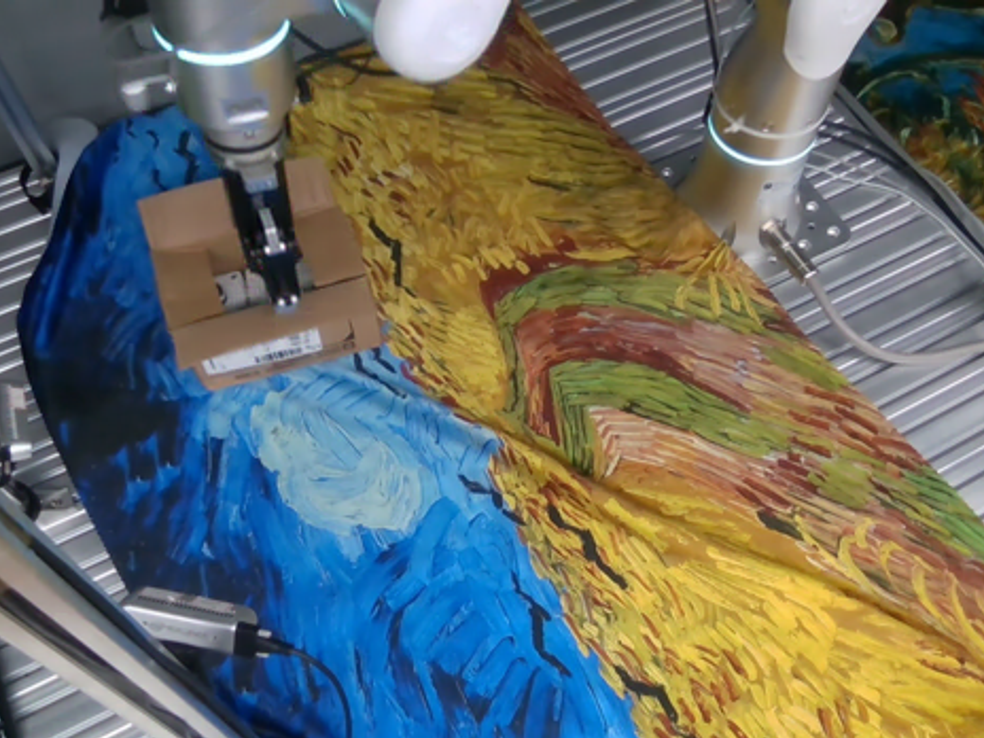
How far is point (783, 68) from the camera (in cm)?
97.8
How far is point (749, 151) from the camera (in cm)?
108.5
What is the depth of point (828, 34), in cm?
92.7
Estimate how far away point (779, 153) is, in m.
1.081
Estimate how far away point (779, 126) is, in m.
1.043
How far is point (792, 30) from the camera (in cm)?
92.8
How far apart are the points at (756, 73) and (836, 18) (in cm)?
10.9
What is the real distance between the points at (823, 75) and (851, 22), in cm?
6.8
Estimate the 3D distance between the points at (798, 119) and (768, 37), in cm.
10.8
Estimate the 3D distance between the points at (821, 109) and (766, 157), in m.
0.077
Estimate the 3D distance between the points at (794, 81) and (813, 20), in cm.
9.1
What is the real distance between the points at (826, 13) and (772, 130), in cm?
16.7
